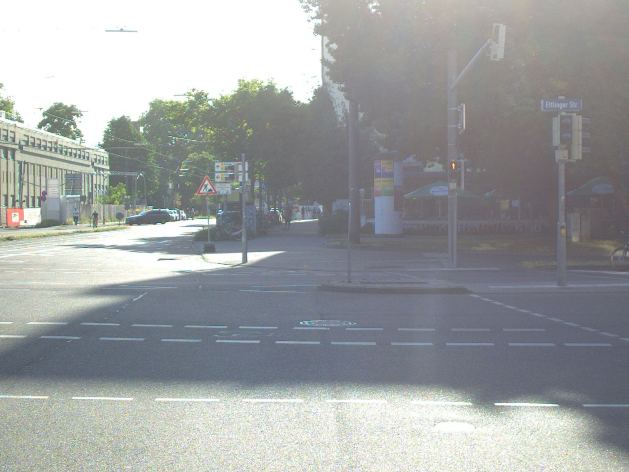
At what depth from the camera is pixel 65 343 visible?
16.0m

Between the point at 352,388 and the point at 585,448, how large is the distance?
11.0ft

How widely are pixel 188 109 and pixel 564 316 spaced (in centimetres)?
6029

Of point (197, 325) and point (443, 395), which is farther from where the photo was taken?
point (197, 325)

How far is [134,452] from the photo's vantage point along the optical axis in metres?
9.20

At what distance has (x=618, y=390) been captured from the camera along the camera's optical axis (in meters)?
12.6

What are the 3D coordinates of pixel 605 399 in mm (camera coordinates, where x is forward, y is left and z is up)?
(12056, -2545, -1417)

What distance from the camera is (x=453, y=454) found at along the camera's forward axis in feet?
30.2

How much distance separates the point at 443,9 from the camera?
4665 cm

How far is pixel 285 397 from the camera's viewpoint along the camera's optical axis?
38.9 feet

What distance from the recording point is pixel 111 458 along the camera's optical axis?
28.9ft

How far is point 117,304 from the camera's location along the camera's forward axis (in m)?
21.7

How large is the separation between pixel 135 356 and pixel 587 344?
18.1ft

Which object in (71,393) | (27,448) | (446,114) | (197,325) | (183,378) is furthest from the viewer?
(446,114)

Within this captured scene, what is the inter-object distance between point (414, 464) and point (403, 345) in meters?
7.73

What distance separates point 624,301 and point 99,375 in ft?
38.6

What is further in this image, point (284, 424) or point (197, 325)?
point (197, 325)

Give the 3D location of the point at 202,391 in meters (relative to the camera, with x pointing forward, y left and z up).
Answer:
(11.99, 0.97, -1.34)

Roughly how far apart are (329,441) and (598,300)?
1391cm

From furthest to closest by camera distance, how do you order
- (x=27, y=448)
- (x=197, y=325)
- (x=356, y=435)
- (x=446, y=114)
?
1. (x=446, y=114)
2. (x=197, y=325)
3. (x=356, y=435)
4. (x=27, y=448)

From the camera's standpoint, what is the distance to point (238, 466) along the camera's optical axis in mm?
8571

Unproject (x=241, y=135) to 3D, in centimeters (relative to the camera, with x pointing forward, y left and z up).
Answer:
(7762, 409, 562)

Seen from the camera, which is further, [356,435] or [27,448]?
[356,435]
